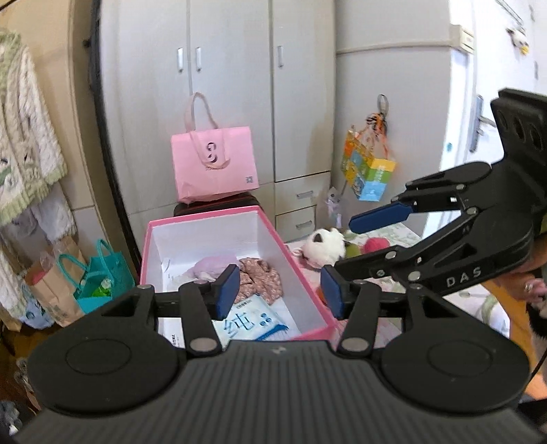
range to the blue-and-white tissue pack near 252,321 ... 346 millimeters.
lens-to-lilac plush near 212,264 distance ... 400 millimeters.
camera range to the pink tote bag near 214,168 ... 934 millimeters.
camera range to the brown patterned cloth near 262,277 ... 413 millimeters.
